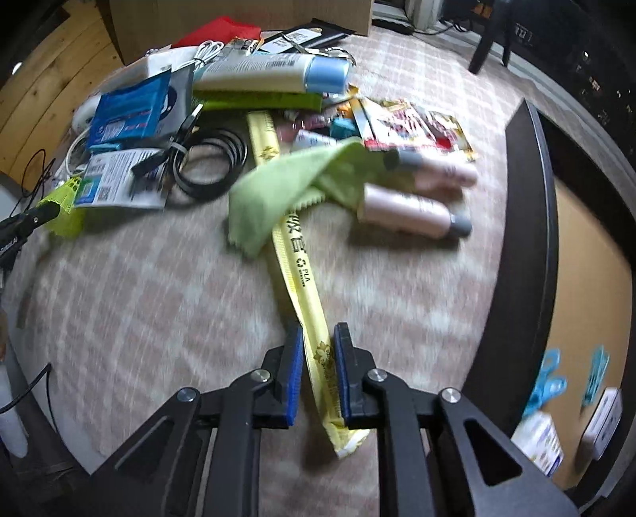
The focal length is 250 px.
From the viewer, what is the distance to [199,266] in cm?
13.7

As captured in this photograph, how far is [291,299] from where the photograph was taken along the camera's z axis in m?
0.120

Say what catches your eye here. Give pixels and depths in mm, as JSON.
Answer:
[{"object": "long yellow chopstick sleeve", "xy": [298, 271], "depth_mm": 123}, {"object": "dark-rimmed container", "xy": [525, 239], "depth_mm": 108}, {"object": "snack packets", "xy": [413, 127], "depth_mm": 128}, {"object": "green cloth", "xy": [286, 187], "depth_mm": 129}]

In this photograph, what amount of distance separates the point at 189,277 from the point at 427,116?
0.647 ft

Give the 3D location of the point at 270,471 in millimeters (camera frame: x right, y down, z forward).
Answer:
(-29, 120, 104)

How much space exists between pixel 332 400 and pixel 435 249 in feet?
0.330

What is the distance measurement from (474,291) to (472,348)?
34 millimetres

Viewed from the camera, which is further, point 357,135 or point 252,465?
point 357,135

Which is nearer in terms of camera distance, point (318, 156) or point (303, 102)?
point (318, 156)

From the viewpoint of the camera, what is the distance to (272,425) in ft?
0.206

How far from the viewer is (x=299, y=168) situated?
0.128 metres

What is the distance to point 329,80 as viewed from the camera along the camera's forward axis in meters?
0.130

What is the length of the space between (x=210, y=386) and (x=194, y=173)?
14.5 cm

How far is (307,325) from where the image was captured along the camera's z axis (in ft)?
0.382

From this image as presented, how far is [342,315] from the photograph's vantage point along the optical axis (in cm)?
12.6

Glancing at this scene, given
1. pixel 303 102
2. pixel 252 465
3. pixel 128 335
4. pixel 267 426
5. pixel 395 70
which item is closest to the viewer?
pixel 252 465

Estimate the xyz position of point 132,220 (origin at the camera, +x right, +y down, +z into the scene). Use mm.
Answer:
(-147, -36, 150)

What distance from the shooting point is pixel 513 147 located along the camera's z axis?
14.1 centimetres
